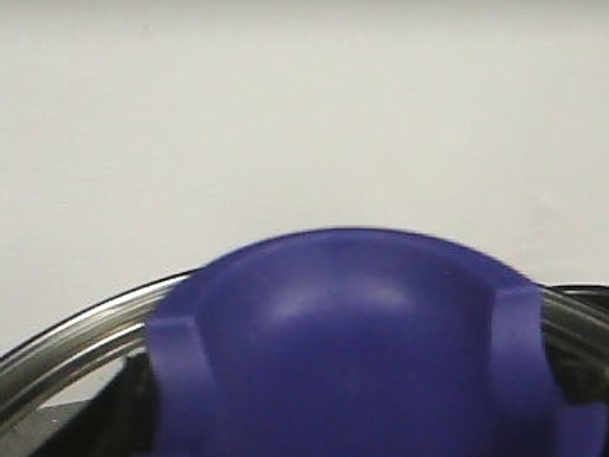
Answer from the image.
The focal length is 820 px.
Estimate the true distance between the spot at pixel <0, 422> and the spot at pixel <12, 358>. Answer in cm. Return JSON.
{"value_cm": 1.3}
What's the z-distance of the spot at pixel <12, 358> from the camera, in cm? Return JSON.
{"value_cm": 16.9}
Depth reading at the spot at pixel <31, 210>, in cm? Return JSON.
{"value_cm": 48.0}
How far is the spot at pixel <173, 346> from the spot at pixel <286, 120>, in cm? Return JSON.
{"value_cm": 39.2}
